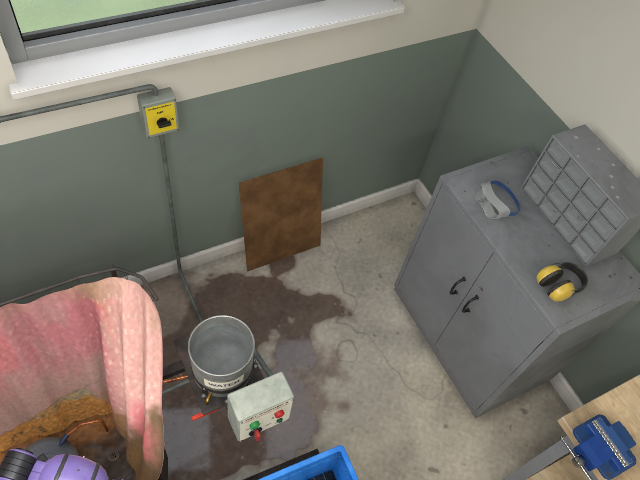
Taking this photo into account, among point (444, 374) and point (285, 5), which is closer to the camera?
point (285, 5)

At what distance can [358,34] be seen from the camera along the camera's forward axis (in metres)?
2.352

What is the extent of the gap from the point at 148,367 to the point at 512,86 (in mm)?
1850

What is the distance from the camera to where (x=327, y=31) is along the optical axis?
2.265m

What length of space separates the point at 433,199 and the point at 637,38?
915 mm

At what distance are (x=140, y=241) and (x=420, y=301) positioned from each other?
4.342 feet

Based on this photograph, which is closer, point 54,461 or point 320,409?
point 54,461

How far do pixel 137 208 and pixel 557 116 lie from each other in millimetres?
1734

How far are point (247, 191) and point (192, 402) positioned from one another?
0.966 metres

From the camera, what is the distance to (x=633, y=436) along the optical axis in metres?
1.915

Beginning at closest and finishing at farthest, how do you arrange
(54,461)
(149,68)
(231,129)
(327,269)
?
(54,461) < (149,68) < (231,129) < (327,269)

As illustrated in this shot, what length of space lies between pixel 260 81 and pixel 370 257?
1.265m

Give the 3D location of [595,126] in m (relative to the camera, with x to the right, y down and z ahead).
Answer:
(1.011, -0.416, 2.248)

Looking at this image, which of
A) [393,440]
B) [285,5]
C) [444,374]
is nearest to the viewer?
[285,5]

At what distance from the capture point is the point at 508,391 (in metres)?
2.579

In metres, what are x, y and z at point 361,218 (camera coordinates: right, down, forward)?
(0.229, -0.119, 3.388)

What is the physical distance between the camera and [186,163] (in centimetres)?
247.8

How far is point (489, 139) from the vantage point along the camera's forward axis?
281.3cm

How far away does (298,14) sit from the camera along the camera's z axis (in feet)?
7.197

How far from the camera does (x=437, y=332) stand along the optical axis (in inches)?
112.52

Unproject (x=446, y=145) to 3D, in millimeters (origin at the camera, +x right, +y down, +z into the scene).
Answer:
(647, -483, 3133)

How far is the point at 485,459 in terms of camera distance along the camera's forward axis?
8.891ft

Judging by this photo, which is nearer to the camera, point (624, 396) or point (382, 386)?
point (624, 396)
